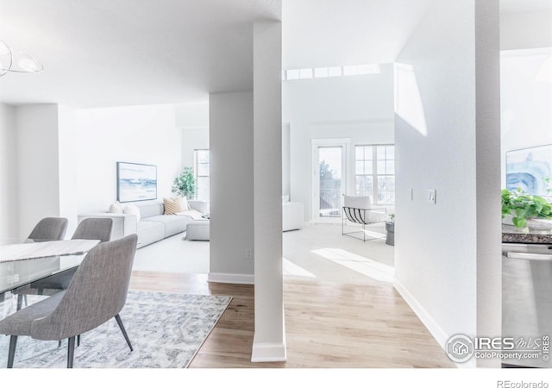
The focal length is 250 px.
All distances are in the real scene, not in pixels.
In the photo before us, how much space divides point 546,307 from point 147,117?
25.9ft

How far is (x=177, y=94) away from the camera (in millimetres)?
3441

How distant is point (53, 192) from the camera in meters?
3.70

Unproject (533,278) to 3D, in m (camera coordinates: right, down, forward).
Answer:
(1.51, 0.49, 1.48)

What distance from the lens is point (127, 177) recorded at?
595 centimetres

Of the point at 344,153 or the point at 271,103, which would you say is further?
the point at 344,153

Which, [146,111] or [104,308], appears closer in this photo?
[104,308]

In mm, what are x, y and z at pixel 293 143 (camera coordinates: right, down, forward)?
(518, -1478, 7379)

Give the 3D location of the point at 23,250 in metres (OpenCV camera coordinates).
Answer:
(-2.05, 0.46, 2.04)

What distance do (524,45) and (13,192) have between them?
6265 mm

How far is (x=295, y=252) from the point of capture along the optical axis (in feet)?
14.7

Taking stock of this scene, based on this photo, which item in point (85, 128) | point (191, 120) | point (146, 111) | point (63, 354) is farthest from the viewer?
point (191, 120)

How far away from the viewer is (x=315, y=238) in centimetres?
555

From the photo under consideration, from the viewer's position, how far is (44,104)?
146 inches

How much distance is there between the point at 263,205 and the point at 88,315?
1.21 meters

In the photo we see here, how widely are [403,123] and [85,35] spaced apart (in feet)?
9.75

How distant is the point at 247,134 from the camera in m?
3.15

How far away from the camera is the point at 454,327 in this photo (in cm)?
170

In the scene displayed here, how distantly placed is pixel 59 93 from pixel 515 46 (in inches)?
197

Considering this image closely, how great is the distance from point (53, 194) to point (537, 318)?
17.5 ft

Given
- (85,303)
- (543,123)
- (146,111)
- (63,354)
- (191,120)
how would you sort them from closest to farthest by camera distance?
1. (85,303)
2. (63,354)
3. (543,123)
4. (146,111)
5. (191,120)

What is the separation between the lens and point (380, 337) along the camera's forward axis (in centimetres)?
198

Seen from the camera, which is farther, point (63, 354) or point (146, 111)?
point (146, 111)
